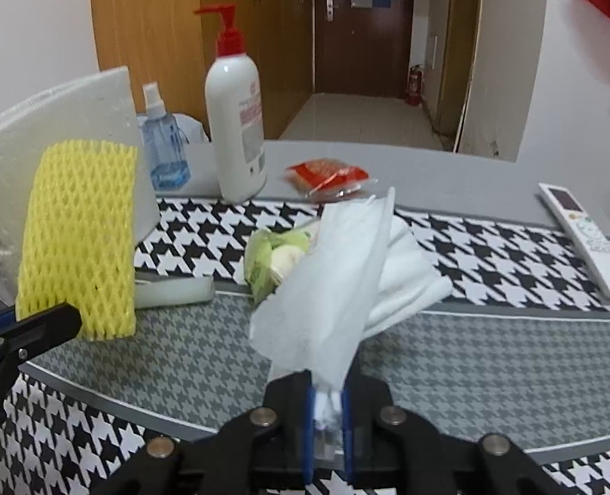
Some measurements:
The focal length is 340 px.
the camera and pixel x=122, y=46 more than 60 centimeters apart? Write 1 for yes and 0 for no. 1
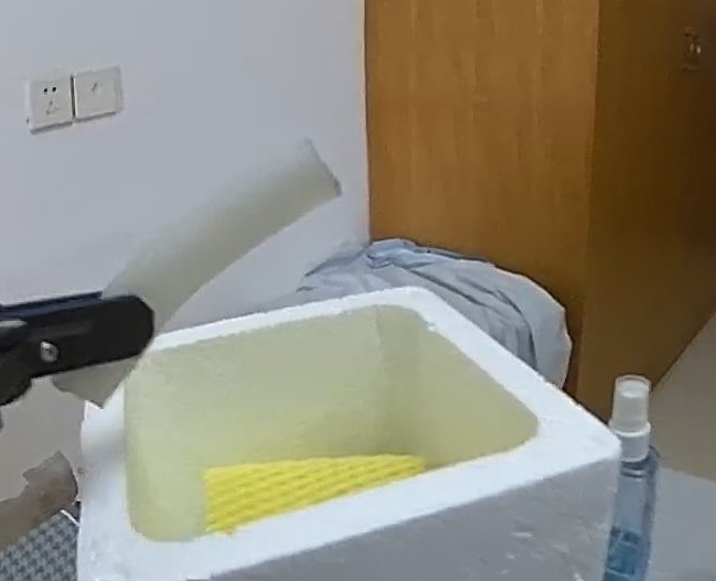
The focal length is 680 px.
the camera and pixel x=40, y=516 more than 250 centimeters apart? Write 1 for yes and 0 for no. 0
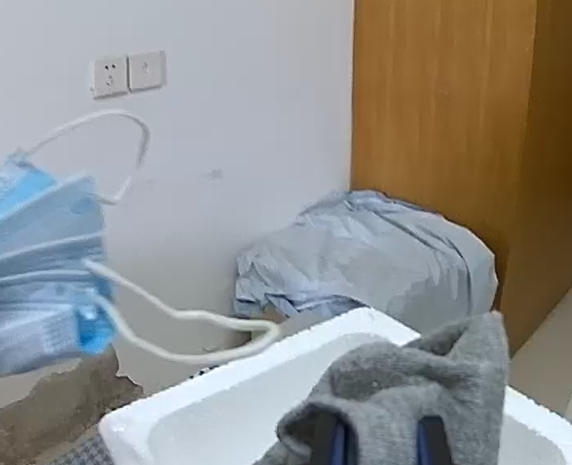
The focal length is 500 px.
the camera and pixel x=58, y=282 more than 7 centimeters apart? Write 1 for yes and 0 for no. 1
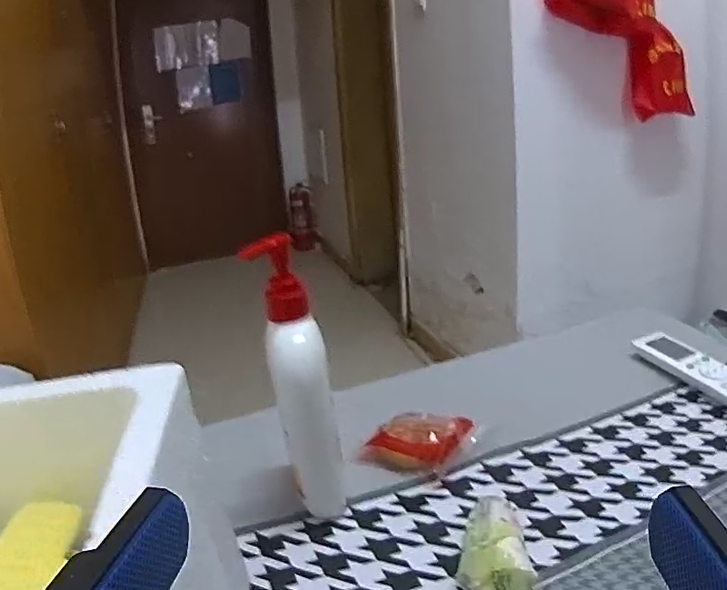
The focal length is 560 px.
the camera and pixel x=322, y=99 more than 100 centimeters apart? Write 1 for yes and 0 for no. 1
